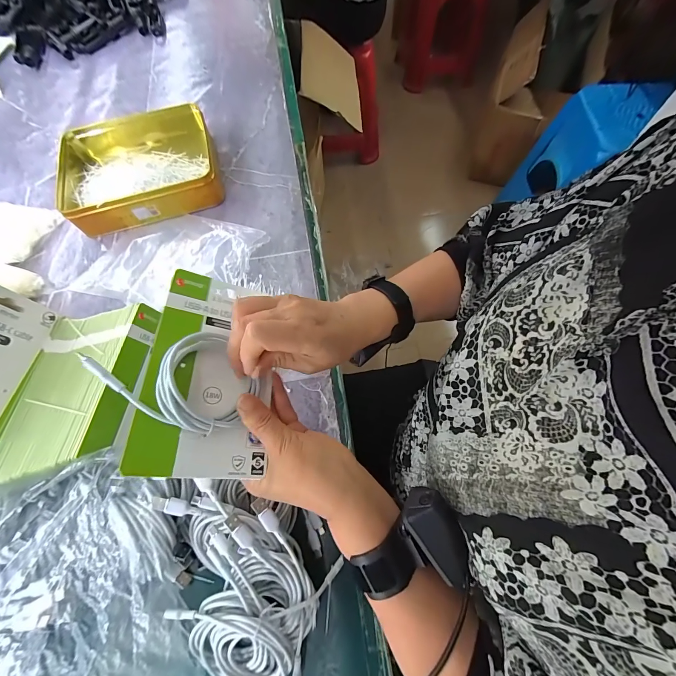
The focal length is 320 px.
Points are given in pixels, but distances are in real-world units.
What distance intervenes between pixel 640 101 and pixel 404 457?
118.4 cm

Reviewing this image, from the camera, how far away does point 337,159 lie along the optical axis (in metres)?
1.540

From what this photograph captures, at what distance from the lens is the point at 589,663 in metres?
0.155

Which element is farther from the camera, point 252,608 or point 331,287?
point 331,287

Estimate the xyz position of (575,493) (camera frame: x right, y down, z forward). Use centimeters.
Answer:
(13.3, 8.7, 17.9)

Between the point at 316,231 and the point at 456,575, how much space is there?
18.80 inches

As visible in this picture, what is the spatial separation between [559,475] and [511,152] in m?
1.575

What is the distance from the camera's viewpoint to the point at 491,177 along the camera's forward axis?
1.485 m

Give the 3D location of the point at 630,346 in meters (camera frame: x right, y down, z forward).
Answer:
(0.162, 0.005, 0.178)

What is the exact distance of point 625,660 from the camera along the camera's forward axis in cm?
14.5

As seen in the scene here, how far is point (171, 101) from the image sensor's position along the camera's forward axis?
686 millimetres

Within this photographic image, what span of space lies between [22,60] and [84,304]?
30.02 inches

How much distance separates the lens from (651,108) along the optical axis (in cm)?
86.4

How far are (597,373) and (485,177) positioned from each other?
63.24 inches

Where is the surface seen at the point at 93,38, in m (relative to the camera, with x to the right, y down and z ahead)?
(-0.589, -0.722, 0.775)

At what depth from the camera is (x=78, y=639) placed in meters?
0.262

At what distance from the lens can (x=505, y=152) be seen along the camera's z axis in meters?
1.368

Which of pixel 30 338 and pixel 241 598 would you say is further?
pixel 30 338

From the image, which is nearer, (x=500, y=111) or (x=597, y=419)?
(x=597, y=419)

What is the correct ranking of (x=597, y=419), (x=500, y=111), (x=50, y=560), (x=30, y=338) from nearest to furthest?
(x=597, y=419), (x=50, y=560), (x=30, y=338), (x=500, y=111)

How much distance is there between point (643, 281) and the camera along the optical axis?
7.45 inches

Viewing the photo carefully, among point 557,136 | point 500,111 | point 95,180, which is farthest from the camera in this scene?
point 500,111

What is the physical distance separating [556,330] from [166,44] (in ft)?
3.524
